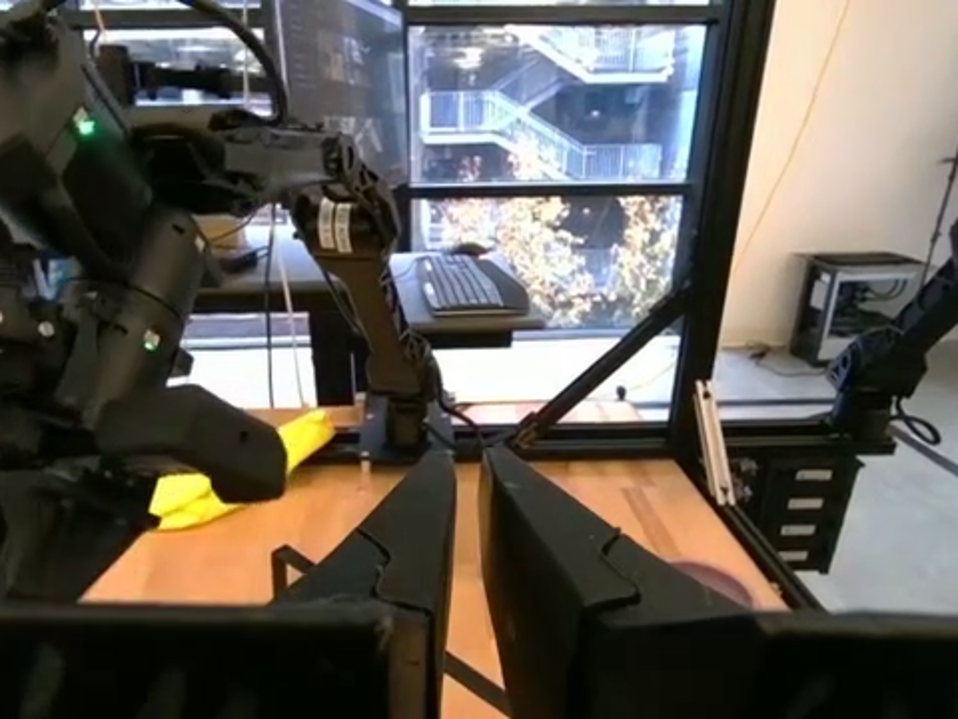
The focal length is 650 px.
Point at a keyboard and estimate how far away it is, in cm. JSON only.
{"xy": [468, 286], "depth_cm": 137.8}
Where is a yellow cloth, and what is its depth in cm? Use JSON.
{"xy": [188, 506], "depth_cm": 73.2}
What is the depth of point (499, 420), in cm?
91.9
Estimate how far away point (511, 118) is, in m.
3.299
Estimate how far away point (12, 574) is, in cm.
23.1
